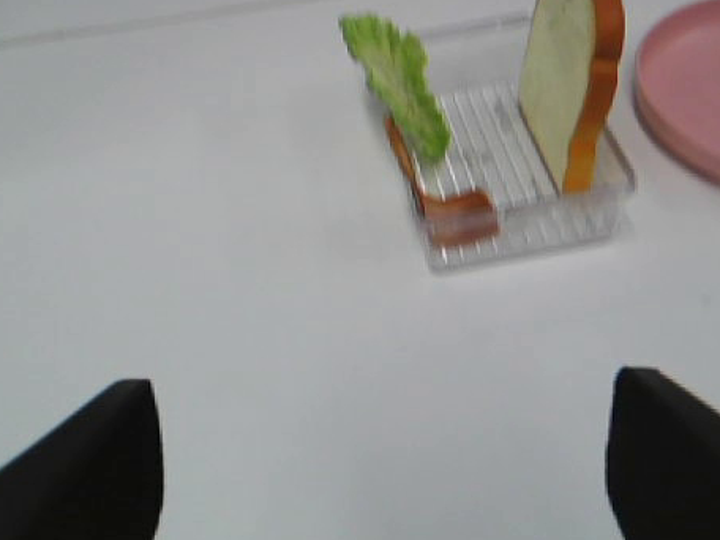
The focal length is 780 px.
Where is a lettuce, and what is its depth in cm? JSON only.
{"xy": [393, 59], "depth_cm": 56.9}
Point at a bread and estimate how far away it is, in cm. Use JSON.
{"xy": [577, 29], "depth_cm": 46.7}
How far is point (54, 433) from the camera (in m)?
0.099
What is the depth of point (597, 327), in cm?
45.0
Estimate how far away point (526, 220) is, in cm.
47.1
